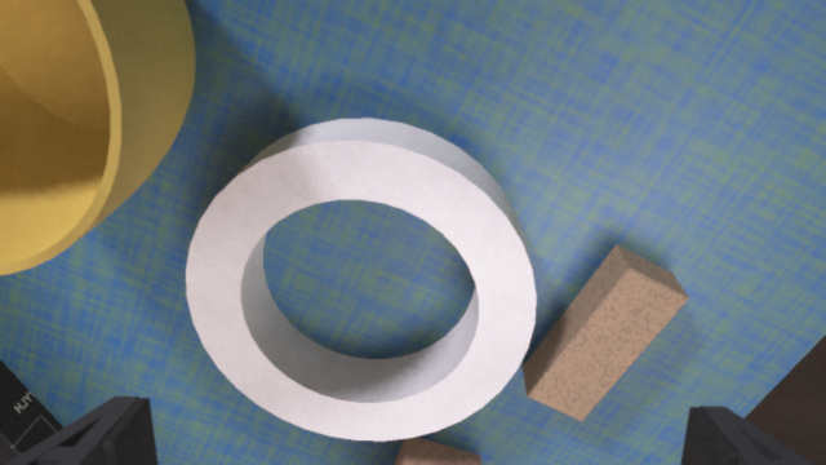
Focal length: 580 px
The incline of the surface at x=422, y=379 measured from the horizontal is 90 degrees.
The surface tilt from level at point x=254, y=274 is 90 degrees.
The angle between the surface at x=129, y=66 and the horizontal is 90 degrees.
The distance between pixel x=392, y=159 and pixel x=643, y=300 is 9.1 cm.
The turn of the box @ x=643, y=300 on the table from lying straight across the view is 63 degrees.
